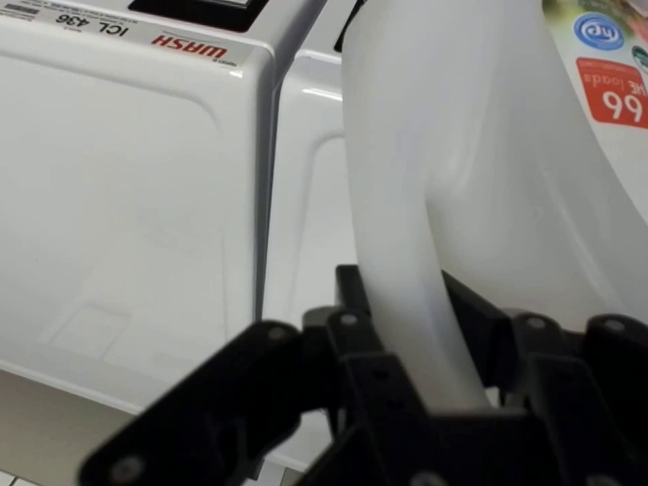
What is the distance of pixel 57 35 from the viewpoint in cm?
39.3

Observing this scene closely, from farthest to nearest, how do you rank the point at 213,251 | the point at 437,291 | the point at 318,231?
the point at 213,251, the point at 318,231, the point at 437,291

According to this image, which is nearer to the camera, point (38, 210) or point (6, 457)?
point (38, 210)

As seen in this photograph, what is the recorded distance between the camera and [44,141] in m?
0.474

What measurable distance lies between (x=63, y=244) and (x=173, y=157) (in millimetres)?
232

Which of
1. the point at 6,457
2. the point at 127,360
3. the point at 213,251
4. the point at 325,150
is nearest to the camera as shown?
the point at 325,150

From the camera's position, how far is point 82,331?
70.6 centimetres

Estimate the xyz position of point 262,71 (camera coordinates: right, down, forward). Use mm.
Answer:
(-48, -134, 384)

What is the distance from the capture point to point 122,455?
82 millimetres

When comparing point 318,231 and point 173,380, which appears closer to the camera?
point 318,231

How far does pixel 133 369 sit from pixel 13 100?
1.433 ft

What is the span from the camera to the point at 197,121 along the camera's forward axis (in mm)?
411

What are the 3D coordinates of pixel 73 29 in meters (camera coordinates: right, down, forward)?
(-0.201, -0.172, 0.391)

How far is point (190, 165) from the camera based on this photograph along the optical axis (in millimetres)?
445

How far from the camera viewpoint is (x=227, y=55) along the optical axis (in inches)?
15.06

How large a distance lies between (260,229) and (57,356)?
0.511m

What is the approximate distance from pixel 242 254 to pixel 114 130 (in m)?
0.168

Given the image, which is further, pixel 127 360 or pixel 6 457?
pixel 6 457

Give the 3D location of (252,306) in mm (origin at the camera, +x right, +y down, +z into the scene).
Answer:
(-81, 71, 556)

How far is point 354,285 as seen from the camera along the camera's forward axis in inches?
6.01

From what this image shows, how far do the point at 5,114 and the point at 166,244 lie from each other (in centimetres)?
19.6

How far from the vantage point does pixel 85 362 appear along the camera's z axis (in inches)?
30.27

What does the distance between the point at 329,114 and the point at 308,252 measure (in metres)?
0.147
